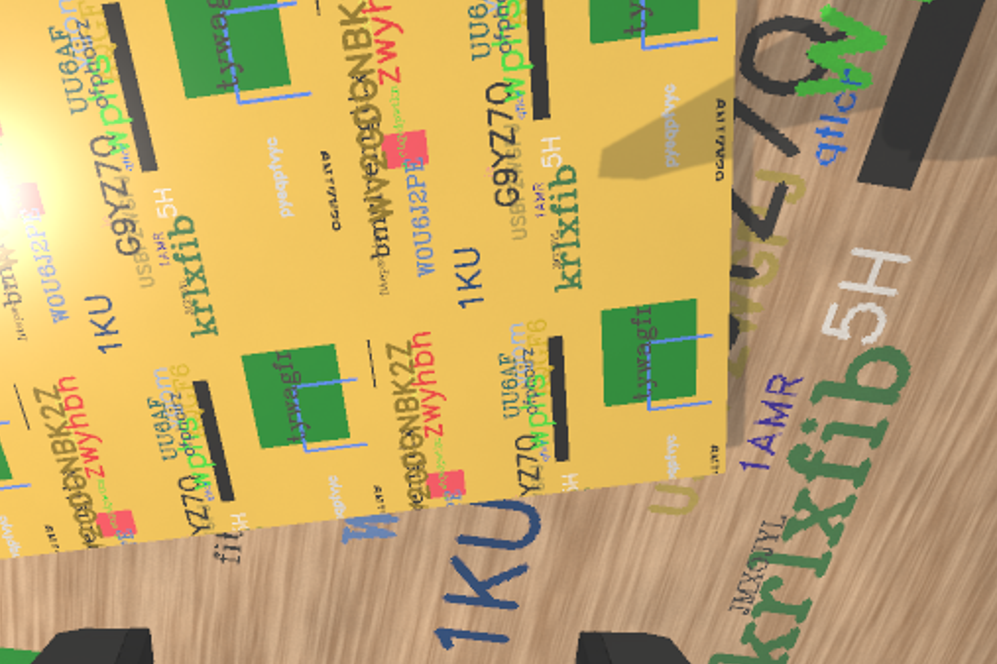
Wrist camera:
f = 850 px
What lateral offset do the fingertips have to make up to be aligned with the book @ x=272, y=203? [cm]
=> Around 2.3 centimeters to the left.
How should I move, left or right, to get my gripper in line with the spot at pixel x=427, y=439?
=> Going by the photo, right.
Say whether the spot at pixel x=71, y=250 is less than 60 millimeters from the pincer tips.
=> No
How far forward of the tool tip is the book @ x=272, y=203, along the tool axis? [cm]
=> Estimated 11.8 centimeters.
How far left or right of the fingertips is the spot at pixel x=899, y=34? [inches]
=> Approximately 4.8 inches to the right.
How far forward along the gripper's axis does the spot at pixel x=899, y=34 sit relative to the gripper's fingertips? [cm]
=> Estimated 13.2 centimeters.
